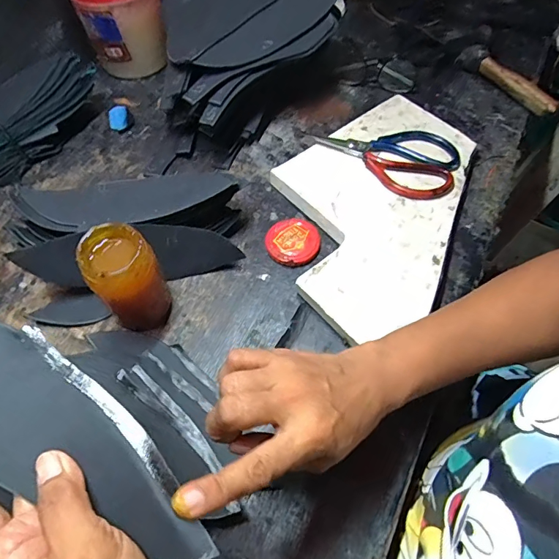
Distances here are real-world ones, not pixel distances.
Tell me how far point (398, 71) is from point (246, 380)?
0.544m

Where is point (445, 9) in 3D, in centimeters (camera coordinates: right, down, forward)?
(28.0, -45.4, 72.0)

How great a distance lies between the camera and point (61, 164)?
0.558 meters

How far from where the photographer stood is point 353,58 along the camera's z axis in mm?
633

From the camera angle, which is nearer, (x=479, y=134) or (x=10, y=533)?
(x=10, y=533)

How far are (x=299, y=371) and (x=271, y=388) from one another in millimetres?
24

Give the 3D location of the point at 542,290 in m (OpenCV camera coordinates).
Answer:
(0.207, 0.008, 0.337)

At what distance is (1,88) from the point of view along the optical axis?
0.539 m

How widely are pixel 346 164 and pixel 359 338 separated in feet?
0.738

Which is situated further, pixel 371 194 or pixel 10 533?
pixel 371 194

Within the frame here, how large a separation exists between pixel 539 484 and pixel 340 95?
1.771 ft

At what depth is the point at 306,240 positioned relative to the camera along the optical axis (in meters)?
0.476

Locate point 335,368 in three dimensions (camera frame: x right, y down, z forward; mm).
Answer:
(39, 61, 295)

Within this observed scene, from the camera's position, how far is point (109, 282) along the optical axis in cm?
34.9

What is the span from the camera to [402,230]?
1.511ft

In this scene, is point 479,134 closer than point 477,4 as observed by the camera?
Yes

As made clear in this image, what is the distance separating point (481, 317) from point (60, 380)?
0.957ft

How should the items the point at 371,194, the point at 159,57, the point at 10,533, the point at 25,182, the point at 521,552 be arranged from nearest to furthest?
the point at 10,533 → the point at 521,552 → the point at 371,194 → the point at 25,182 → the point at 159,57

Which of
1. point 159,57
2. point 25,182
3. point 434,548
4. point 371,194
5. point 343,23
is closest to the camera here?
point 434,548

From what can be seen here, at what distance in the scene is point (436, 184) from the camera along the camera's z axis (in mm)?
489

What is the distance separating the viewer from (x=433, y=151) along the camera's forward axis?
523 millimetres

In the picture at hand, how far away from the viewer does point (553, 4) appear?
701mm

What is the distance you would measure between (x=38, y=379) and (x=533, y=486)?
0.278 meters
